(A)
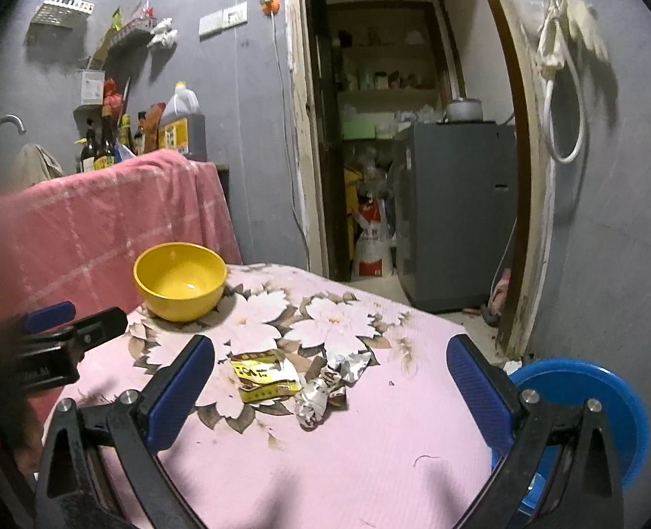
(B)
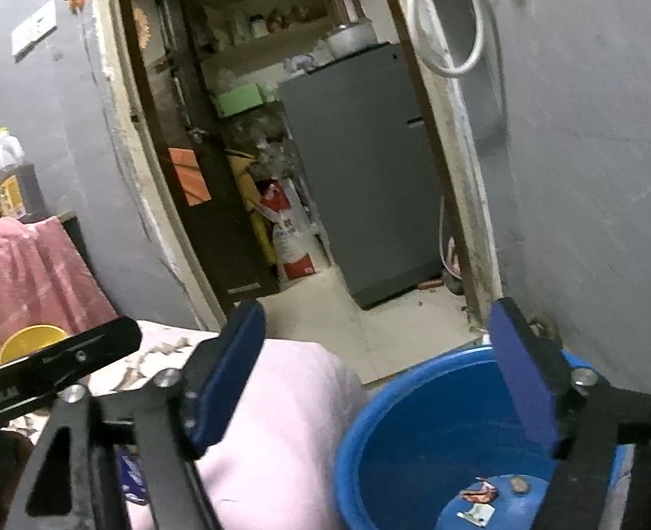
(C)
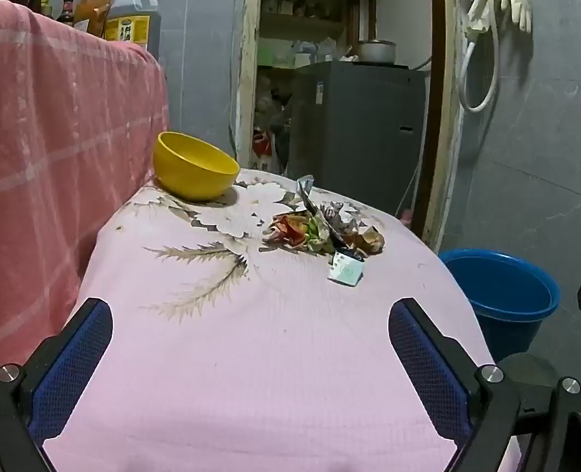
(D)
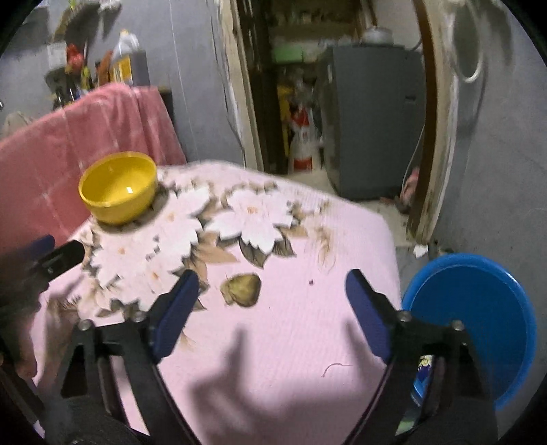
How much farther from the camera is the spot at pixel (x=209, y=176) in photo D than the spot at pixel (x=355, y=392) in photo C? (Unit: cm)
12
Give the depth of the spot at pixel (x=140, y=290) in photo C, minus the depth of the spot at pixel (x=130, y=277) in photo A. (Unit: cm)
-9
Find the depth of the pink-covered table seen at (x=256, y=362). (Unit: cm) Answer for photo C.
22
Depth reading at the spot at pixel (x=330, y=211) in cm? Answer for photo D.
28
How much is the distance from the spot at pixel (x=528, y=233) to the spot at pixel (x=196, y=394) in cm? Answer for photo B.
88
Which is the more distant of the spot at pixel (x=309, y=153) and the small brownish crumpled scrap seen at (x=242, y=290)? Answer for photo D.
spot at pixel (x=309, y=153)
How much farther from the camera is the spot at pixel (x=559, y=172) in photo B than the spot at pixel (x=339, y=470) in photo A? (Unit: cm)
40
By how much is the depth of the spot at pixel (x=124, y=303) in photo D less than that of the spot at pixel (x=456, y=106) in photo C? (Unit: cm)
83
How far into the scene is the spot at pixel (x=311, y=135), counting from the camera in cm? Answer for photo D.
143
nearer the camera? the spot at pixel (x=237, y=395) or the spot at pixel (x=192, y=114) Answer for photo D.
spot at pixel (x=237, y=395)
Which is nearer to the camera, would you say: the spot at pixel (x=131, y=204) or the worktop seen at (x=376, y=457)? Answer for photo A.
worktop seen at (x=376, y=457)
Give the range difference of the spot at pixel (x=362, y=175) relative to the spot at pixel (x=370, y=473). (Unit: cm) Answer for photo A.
143
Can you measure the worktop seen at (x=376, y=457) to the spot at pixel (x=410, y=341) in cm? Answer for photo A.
16
